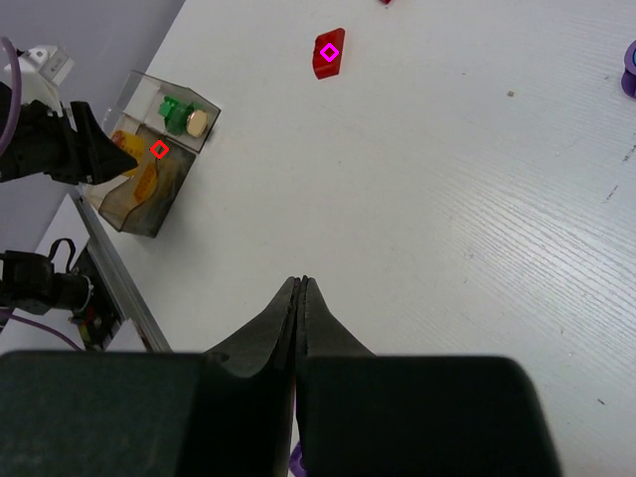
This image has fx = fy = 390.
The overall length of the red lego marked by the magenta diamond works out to 6 centimetres.
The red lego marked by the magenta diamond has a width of 4 centimetres.
